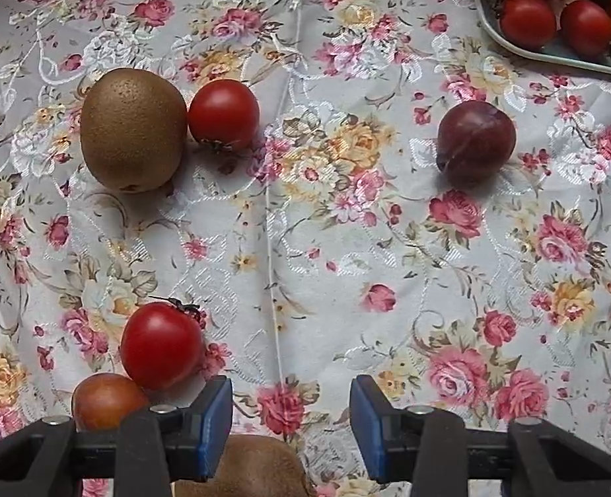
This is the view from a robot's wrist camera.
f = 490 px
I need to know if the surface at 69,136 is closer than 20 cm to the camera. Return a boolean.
false
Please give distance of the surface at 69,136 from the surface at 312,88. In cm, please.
Approximately 13.2 cm.
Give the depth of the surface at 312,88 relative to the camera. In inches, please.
9.6 in or so.
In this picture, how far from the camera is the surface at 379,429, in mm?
Close to 102 mm.
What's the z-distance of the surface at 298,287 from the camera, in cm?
21.6 cm.
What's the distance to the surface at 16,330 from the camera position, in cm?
I'd say 21.2 cm.
